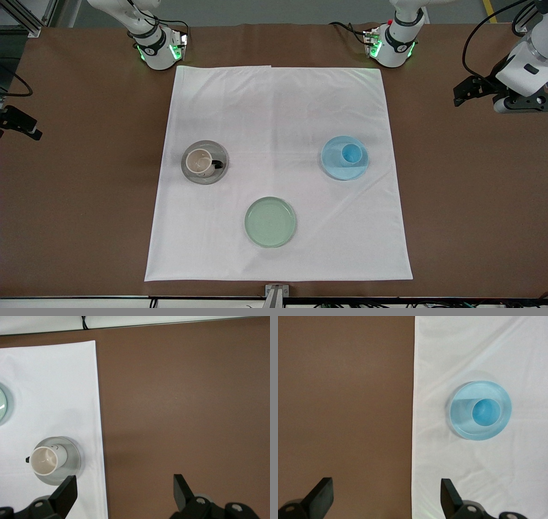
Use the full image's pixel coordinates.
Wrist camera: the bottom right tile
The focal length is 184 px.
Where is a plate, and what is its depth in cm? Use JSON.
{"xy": [463, 422], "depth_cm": 57.1}
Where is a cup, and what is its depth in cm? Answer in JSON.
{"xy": [486, 412], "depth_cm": 53.4}
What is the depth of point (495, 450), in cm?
58.9
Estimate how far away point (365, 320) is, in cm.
52.9
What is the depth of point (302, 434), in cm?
61.4
